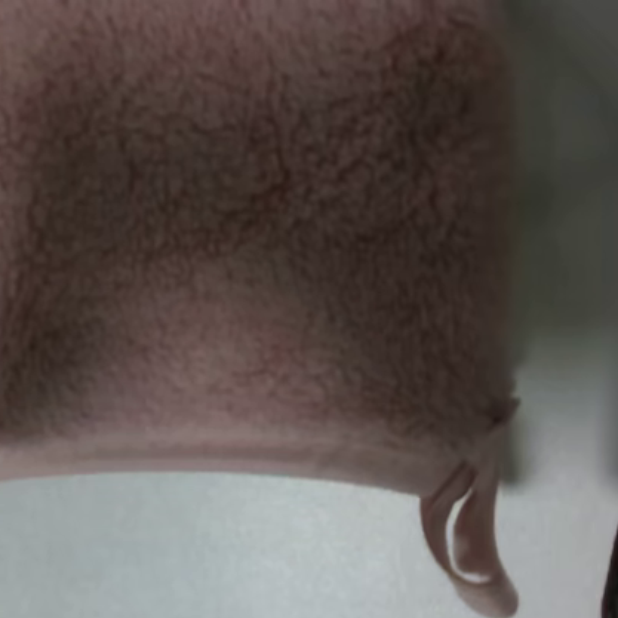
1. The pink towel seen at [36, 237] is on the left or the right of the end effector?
left
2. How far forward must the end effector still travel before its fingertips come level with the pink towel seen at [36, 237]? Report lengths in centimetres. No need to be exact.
3
